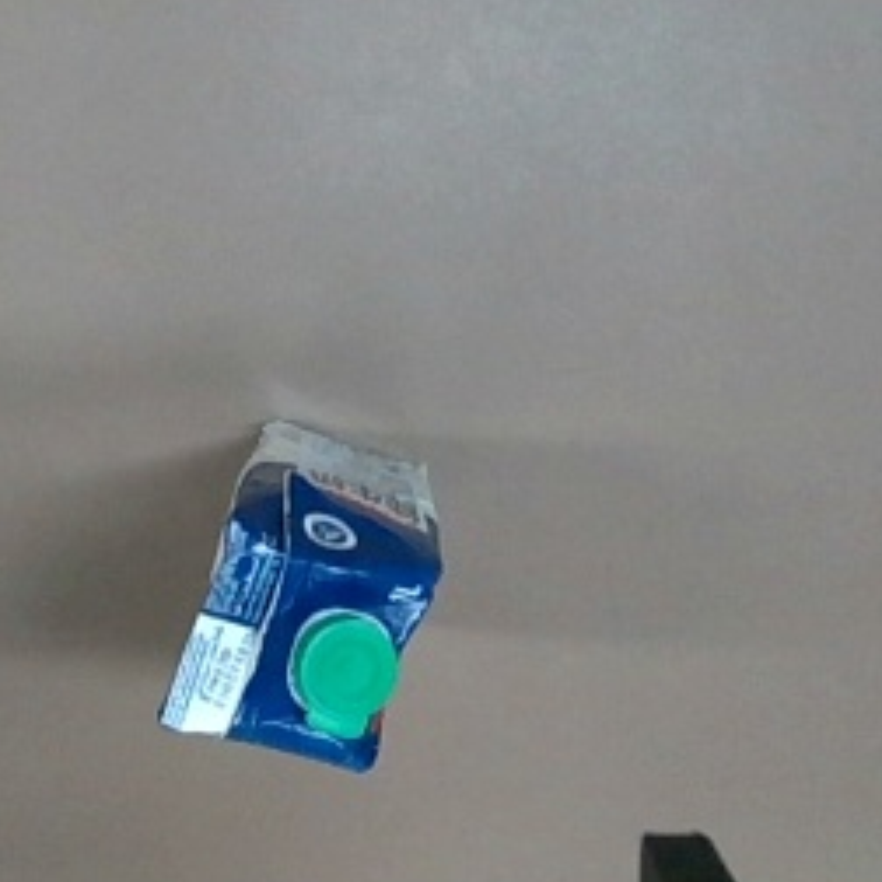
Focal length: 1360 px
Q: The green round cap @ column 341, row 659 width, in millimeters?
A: 31 millimeters
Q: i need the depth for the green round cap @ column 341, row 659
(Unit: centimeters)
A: 40.3 centimeters
